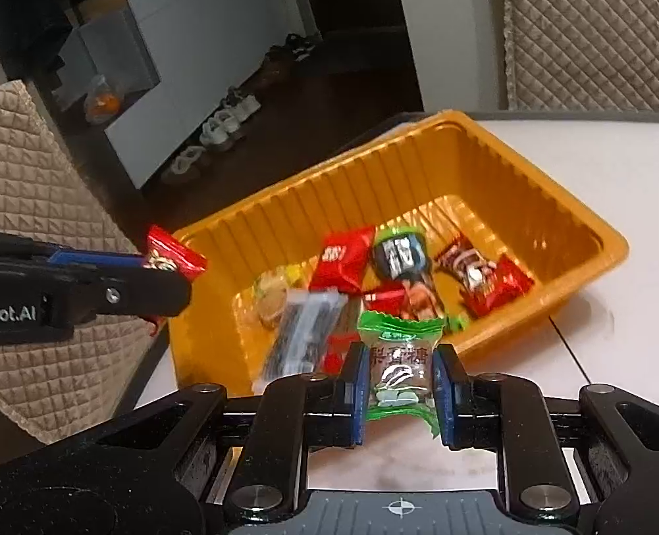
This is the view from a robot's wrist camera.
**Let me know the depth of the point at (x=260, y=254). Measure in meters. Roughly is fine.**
Roughly 0.41 m from the viewpoint.

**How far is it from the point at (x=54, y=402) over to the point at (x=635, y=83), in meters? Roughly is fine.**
It comes to 1.35 m.

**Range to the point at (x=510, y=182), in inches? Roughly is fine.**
It's roughly 13 in from the lens.

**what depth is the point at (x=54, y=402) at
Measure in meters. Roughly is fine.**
0.80 m.

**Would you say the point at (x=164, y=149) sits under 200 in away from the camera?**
yes

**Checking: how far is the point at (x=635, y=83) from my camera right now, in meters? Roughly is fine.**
It's roughly 0.86 m from the lens.

